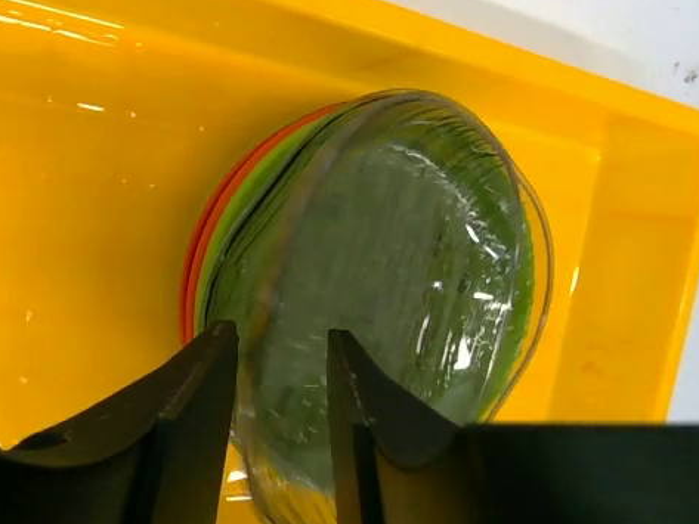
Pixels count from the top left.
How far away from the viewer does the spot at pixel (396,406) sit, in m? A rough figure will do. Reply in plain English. Measured from the camera, the spot at pixel (396,406) is 0.09m away.
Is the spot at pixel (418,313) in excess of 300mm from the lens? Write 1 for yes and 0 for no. 0
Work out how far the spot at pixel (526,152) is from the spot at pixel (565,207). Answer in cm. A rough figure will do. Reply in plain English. A straight line from the spot at pixel (526,152) to the spot at pixel (565,207) would be 4cm long.
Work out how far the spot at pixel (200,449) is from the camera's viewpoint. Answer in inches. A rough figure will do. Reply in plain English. The distance between the lens and the spot at pixel (200,449) is 4in.
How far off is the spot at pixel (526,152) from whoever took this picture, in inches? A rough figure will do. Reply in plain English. The distance from the camera to the spot at pixel (526,152) is 12in.
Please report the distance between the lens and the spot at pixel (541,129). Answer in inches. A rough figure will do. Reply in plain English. The spot at pixel (541,129) appears at a camera distance of 12in.
